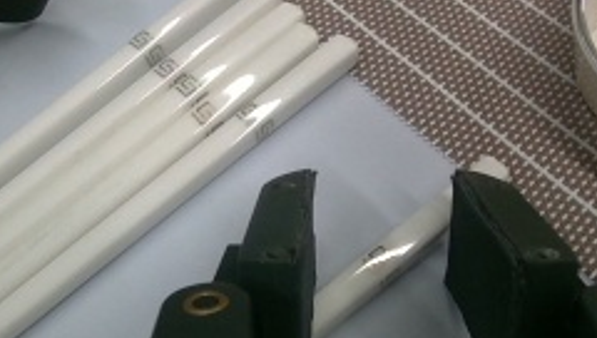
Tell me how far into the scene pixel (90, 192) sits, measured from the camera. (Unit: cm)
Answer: That's 11.6cm.
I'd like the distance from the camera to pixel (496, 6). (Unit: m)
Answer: The depth is 0.140m.
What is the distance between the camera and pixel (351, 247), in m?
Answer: 0.112m, roughly.
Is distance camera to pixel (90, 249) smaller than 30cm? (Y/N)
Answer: Y
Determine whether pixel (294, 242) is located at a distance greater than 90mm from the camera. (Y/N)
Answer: N
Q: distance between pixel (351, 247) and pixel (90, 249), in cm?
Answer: Around 5.3cm, point to point.
